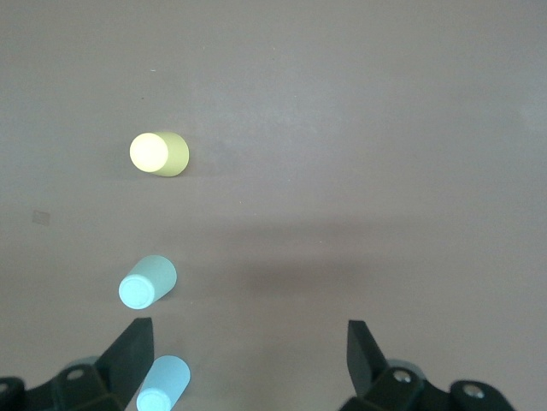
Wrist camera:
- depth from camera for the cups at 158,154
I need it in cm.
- ~47.9 cm
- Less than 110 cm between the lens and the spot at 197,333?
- yes
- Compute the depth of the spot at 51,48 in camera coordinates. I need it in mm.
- ~544 mm
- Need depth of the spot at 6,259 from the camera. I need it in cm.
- ~58.8 cm
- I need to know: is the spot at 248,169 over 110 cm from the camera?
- no
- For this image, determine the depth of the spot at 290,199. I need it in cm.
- ~57.0 cm
